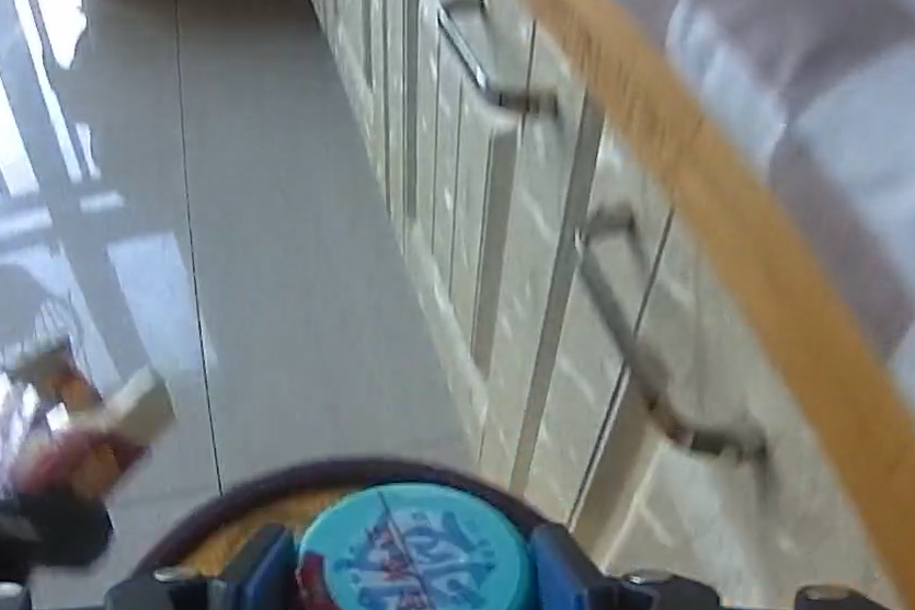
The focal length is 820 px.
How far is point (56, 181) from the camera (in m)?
0.942
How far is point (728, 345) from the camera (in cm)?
22.6
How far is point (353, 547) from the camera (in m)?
0.138
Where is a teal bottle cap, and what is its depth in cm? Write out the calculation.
Location: (415, 582)
Edges: (299, 601), (533, 601)
Size in pixels = 533 - 299 = 234 px
Actual size: about 3.8 cm
Depth = focal length * actual size / size in pixels = 820 * 3.8 / 234 = 13.3 cm
